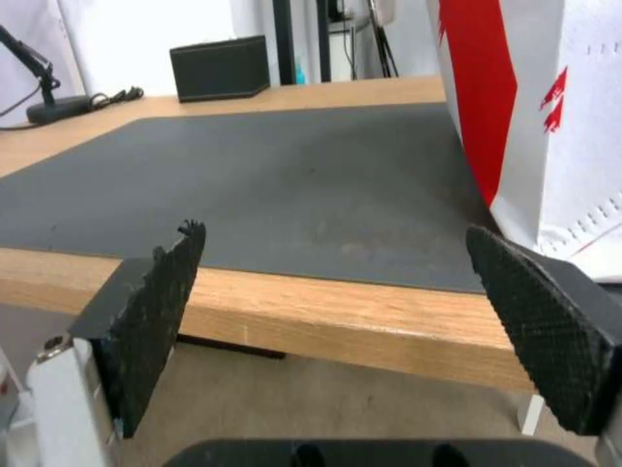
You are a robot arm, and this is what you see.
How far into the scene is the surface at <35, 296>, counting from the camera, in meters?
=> About 0.271 meters.
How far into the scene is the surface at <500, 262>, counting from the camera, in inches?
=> About 4.1 inches.
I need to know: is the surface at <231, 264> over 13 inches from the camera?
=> No.
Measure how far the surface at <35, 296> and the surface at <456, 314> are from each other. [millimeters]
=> About 337 millimeters.
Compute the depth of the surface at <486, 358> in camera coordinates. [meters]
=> About 0.188 meters.
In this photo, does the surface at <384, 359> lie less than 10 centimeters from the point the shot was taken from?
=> No.
